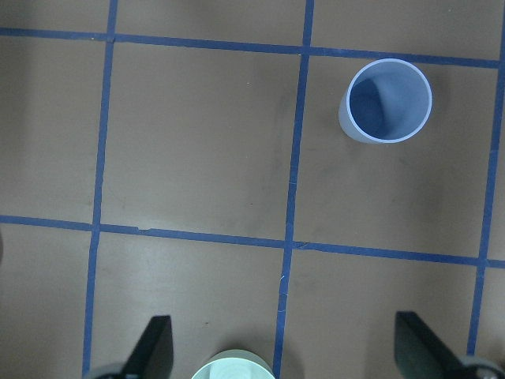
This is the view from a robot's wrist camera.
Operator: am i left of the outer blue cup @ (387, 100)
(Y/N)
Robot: Y
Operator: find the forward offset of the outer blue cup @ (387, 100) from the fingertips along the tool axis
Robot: 274 millimeters
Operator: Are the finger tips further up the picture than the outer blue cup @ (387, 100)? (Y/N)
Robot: N
